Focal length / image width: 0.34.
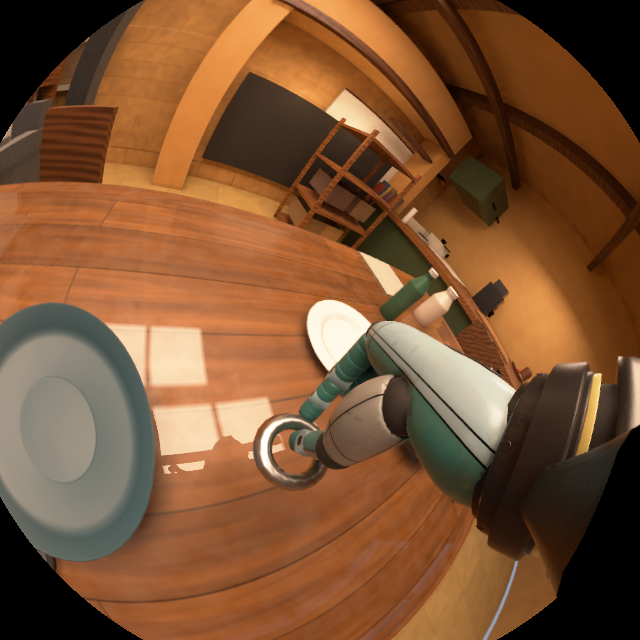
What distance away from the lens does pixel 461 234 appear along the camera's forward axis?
3.458m

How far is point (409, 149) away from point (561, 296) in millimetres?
3495

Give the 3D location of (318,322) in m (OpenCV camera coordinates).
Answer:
(-0.003, 0.006, 0.499)

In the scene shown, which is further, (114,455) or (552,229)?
(552,229)

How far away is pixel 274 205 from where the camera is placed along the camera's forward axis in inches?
109.90

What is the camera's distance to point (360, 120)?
2076 mm

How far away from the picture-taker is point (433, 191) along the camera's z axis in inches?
141.63

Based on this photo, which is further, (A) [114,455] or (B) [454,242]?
(B) [454,242]

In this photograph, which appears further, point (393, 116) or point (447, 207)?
point (447, 207)

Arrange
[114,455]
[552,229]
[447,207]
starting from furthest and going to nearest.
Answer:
[447,207] → [552,229] → [114,455]

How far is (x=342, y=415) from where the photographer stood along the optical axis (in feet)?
0.304

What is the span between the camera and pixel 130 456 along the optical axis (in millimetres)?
150

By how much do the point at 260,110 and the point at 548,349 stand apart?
529.0cm

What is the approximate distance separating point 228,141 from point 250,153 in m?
0.336

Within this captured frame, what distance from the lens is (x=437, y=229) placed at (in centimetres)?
384.9

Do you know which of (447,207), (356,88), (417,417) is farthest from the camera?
(447,207)

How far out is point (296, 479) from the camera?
0.456 feet

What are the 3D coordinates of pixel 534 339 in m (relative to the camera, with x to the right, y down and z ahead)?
(3.543, 0.322, 2.399)

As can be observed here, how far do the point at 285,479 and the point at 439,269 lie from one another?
242.2 centimetres

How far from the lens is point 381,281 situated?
0.937 m

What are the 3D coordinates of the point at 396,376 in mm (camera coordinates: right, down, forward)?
(34, 25, 91)

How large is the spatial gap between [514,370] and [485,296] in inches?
48.26

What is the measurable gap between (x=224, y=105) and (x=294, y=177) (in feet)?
4.677
